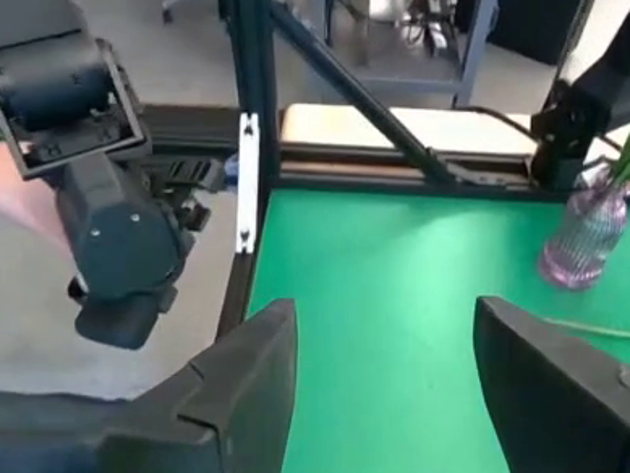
Q1. Point (162, 18) farther than point (373, 261) by (mm)? Number only.
A1. 2213

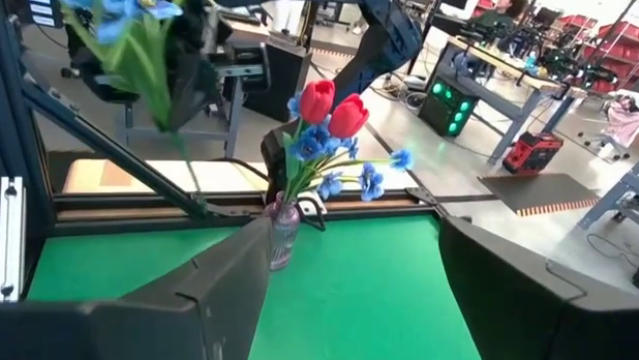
Q2. Point (580, 123) farther than point (621, 261) by (mm)? Number only.
A2. 2324

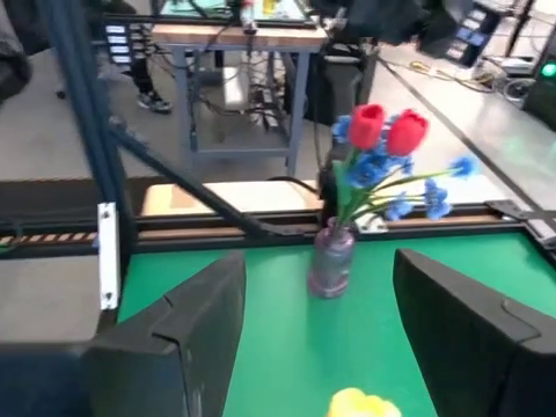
Q3. Point (444, 112) farther than point (548, 188) by (mm)? Number only.
A3. 825

